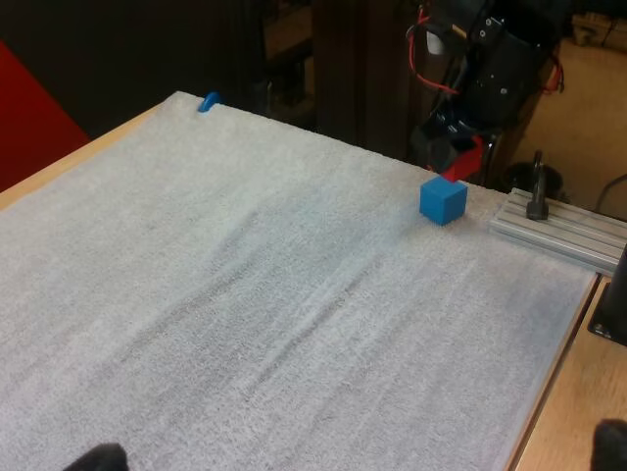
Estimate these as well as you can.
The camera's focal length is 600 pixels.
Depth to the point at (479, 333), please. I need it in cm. 59.3 cm
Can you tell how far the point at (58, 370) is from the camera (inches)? 22.7 in
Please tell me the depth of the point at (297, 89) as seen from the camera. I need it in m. 2.314 m
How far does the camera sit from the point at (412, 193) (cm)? 78.7 cm
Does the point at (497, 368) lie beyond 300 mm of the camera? yes
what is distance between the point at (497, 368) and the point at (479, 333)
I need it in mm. 45 mm
